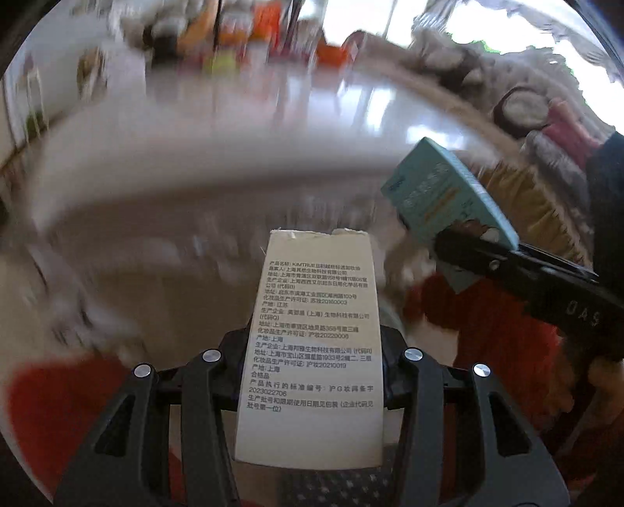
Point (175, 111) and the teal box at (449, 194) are 26.1cm apart.
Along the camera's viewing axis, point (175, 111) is 19.1cm out.
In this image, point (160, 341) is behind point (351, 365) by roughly 41.0cm.
